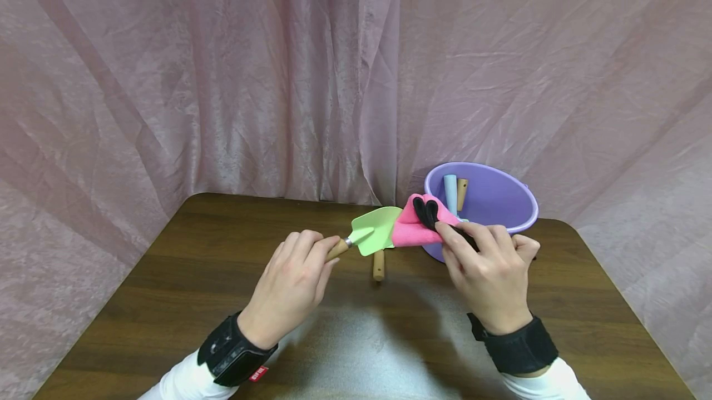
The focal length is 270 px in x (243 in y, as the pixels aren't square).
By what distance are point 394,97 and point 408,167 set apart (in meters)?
0.191

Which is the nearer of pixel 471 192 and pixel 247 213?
pixel 471 192

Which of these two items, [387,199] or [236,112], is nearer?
[236,112]

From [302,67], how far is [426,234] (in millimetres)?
350

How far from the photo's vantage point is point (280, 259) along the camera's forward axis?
0.330m

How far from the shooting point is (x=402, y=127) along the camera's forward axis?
21.11 inches

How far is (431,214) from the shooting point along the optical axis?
0.368 metres

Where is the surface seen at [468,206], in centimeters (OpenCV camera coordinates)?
(25.9, 2.1, 63.7)

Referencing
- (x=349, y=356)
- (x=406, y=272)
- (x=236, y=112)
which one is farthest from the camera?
(x=406, y=272)

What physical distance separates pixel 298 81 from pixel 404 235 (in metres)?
0.330

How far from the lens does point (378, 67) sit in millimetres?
416

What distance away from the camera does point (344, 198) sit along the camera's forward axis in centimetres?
69.8

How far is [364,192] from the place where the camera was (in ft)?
2.237

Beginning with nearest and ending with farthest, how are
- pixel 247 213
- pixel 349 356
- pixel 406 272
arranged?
pixel 349 356
pixel 406 272
pixel 247 213

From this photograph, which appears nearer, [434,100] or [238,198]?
[434,100]

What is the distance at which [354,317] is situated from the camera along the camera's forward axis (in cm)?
48.9

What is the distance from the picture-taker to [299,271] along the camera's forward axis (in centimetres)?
31.0

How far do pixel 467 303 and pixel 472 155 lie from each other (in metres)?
0.367

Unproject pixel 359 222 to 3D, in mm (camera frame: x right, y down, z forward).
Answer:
(0, 38, 391)

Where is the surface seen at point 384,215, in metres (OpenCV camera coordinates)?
(0.038, 0.029, 0.407)

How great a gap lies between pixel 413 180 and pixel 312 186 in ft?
0.805

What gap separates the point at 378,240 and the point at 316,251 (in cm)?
11.1

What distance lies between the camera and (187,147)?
577mm
